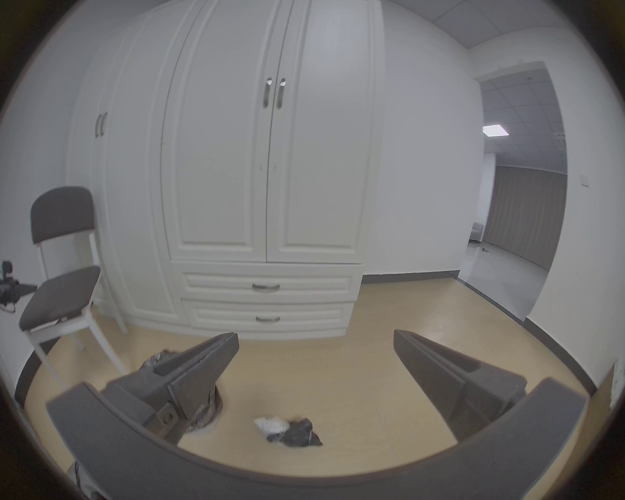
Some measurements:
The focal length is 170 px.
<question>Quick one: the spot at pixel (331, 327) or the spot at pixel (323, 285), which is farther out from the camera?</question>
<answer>The spot at pixel (331, 327)</answer>
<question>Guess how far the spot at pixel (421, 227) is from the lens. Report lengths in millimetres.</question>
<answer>1307 millimetres</answer>
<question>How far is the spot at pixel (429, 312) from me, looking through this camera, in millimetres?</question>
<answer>1066 millimetres</answer>
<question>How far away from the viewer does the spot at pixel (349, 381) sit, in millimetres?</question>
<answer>607 millimetres</answer>
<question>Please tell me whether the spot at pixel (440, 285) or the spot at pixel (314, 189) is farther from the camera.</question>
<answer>The spot at pixel (440, 285)</answer>
